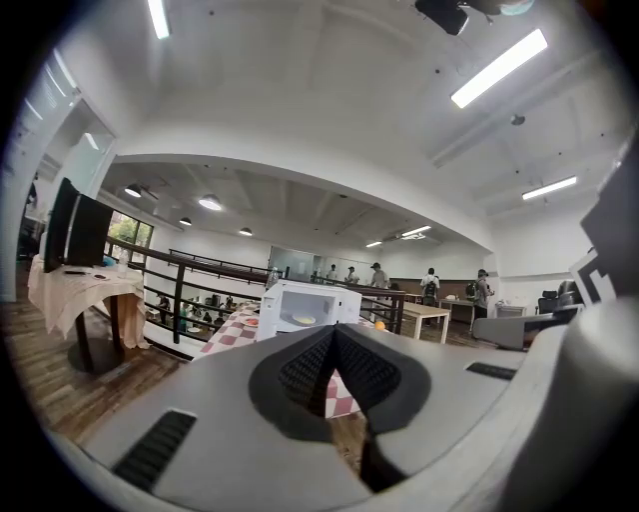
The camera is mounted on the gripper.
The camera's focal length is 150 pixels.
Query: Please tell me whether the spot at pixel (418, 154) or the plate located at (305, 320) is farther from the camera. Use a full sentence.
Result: Seen from the camera, of the spot at pixel (418, 154) and the plate located at (305, 320) the further one is the spot at pixel (418, 154).
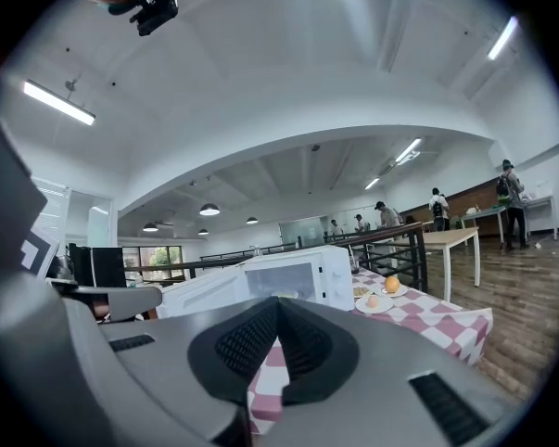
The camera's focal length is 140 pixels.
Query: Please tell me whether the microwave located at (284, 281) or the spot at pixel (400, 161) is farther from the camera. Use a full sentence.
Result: Seen from the camera, of the microwave located at (284, 281) and the spot at pixel (400, 161) the further one is the spot at pixel (400, 161).
